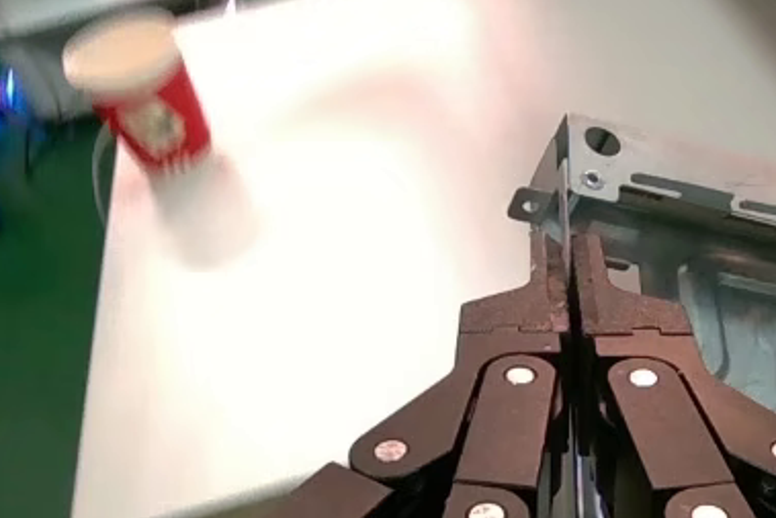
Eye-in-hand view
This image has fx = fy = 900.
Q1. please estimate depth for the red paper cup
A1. 65.6 cm

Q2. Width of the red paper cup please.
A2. 7.0 cm

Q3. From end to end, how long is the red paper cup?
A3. 12.2 cm

